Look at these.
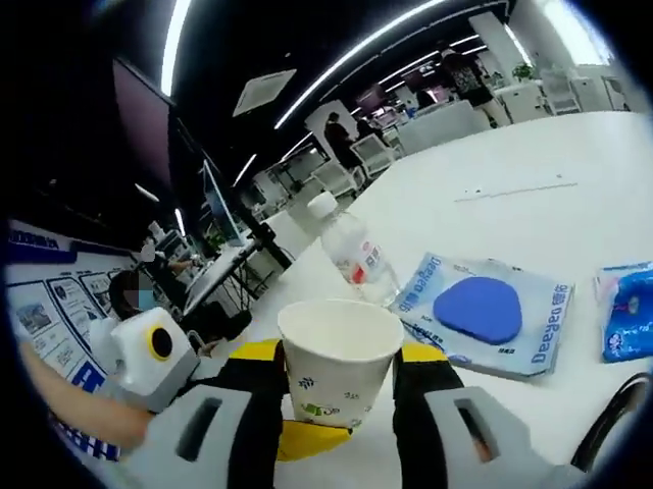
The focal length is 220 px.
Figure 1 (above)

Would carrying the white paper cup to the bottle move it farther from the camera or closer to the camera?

farther

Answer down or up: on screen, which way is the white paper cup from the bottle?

down

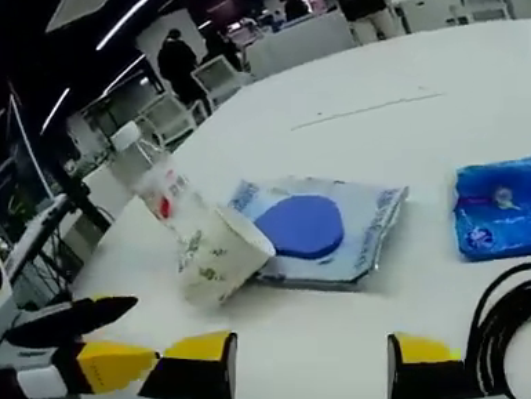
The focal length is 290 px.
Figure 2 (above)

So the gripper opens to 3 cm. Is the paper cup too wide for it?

Yep

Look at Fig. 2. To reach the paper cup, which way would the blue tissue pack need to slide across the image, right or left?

left

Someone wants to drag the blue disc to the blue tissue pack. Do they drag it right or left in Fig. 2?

right

